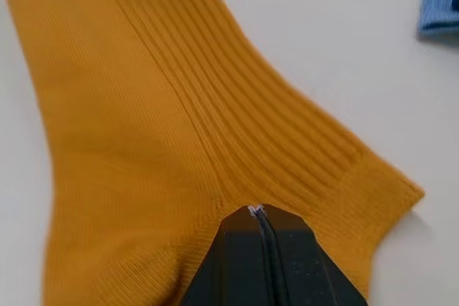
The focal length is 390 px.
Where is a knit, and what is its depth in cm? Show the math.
Position in the image: (175, 129)
Opposite edges: (53, 182), (363, 144)
Size in the image = √((363 - 53)² + (182 - 144)²) = 312 px
Real size ≈ 8.8 cm
Depth = focal length × real size / size in the image = 390 × 8.8 / 312 = 11.0 cm
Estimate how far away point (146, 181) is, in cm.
10.8
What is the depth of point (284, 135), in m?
0.12
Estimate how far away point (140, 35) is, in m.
0.14
